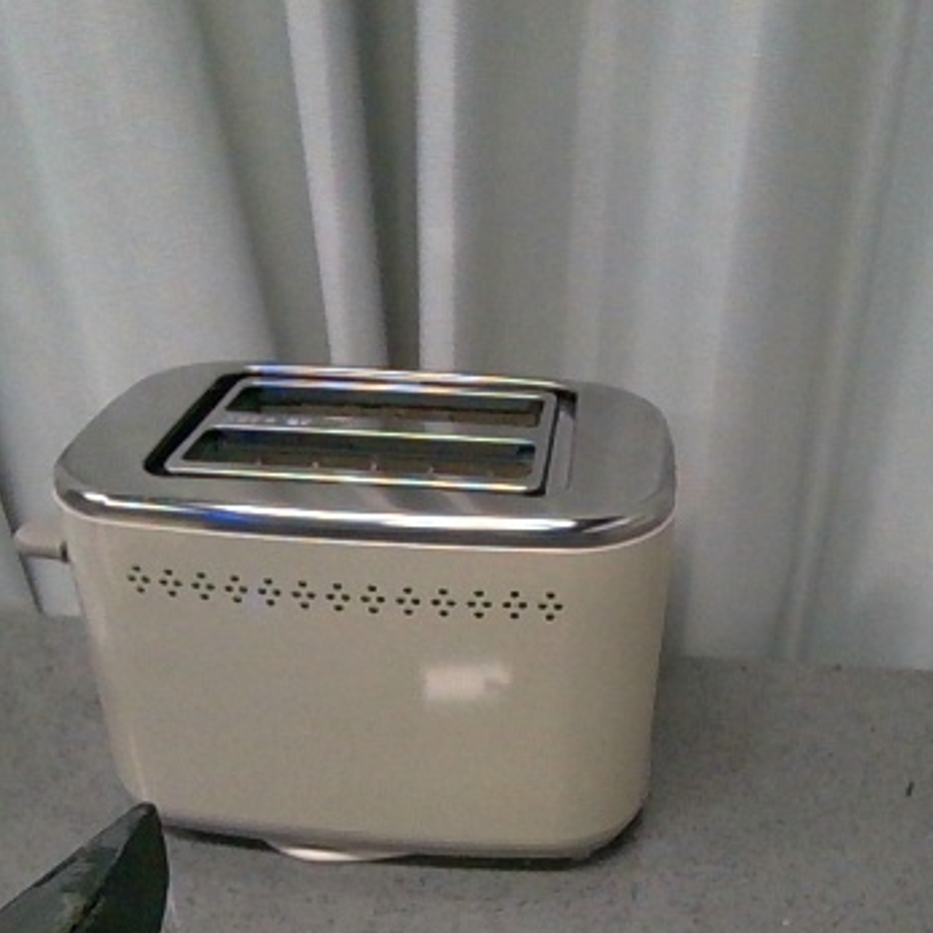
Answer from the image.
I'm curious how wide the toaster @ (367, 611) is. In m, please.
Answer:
I'd put it at 0.23 metres.
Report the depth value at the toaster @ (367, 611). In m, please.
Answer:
Roughly 0.41 metres.
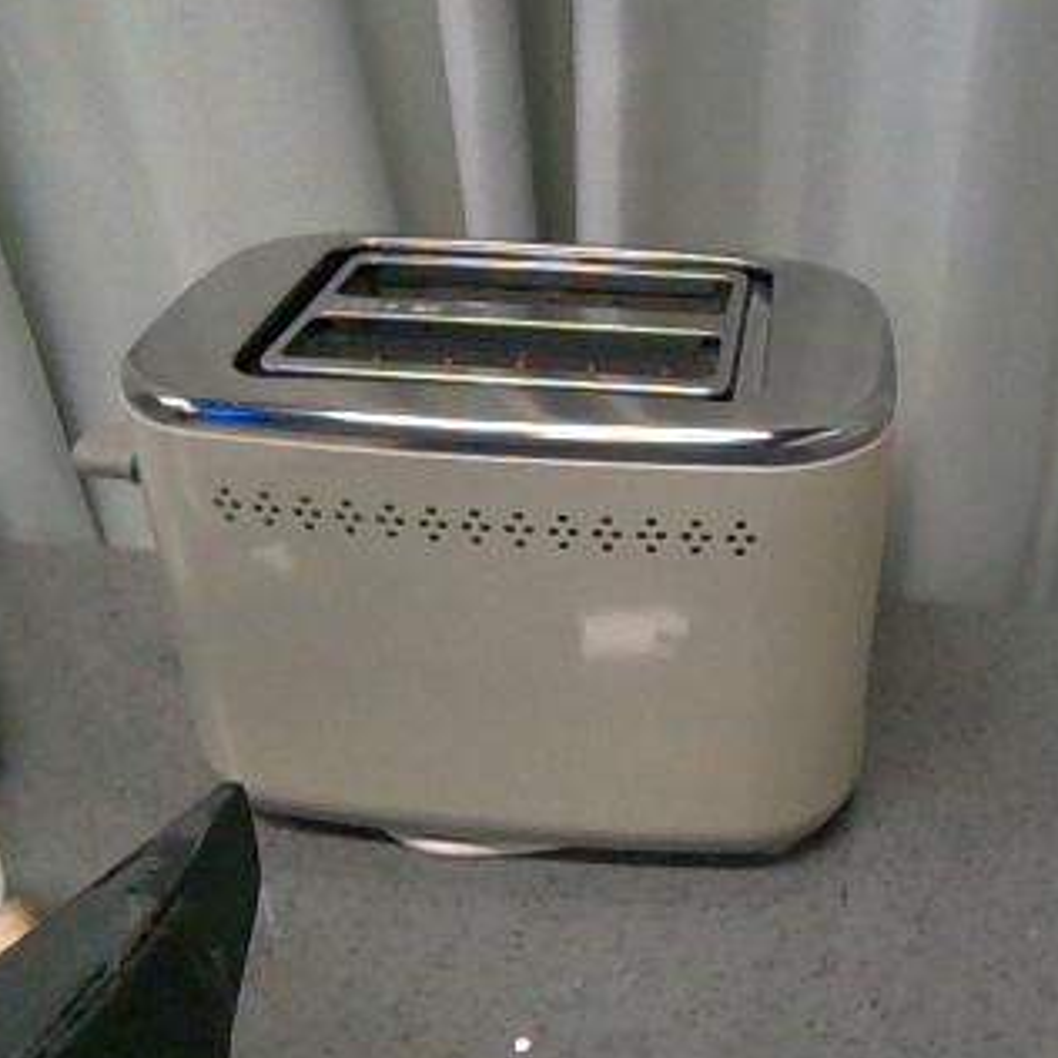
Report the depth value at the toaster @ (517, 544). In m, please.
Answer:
Roughly 0.41 metres.
